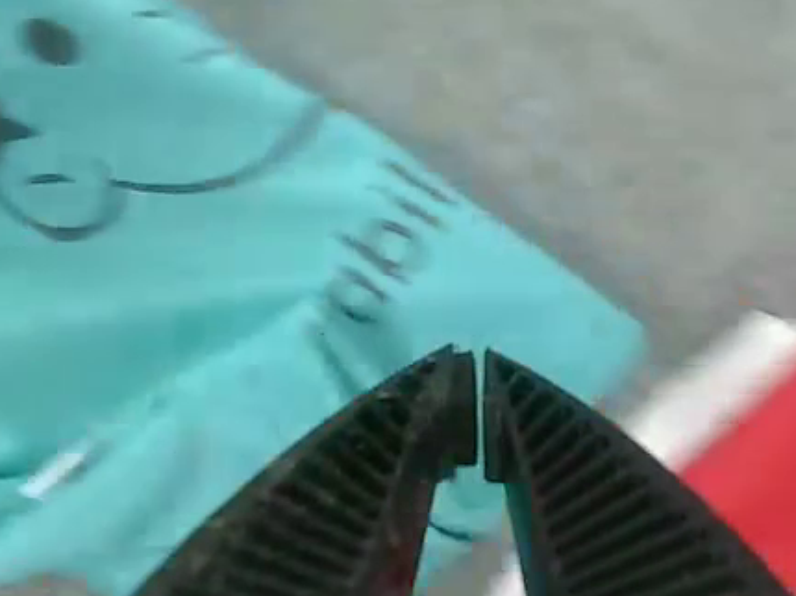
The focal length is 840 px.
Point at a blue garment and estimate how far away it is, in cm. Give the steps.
Location: (191, 256)
Edges: (43, 573), (343, 112)
Apparent size = √((343 − 43)² + (573 − 112)²) = 550 px
Physical size ≈ 13.4 cm
Depth = focal length × physical size ÷ apparent size = 840 × 13.4 ÷ 550 = 20.5 cm
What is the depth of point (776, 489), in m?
0.219
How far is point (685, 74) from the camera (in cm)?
22.8
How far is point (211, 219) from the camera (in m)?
0.208
